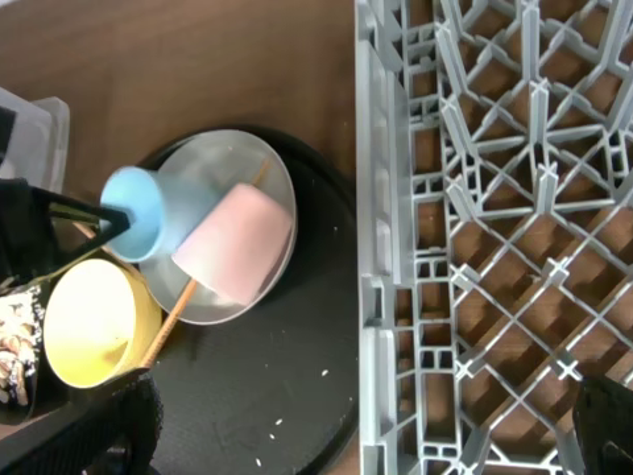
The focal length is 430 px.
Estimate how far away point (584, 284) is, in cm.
30.4
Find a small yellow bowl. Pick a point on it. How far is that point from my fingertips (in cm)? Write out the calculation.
Where the fingertips would meet: pixel (360, 393), depth ≈ 9.5 cm
Small yellow bowl: pixel (103, 310), depth ≈ 43.3 cm
Ahead = object depth − fingertip depth = 43.3 − 9.5 = 33.8 cm
Right of the fingertips ≈ -26.3 cm
Down from the fingertips ≈ 4.1 cm
Total distance = √(ahead² + right² + down²) = √(33.8² + (-26.3)² + 4.1²) = 43.0 cm
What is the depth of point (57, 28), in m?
0.599
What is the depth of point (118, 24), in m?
0.552
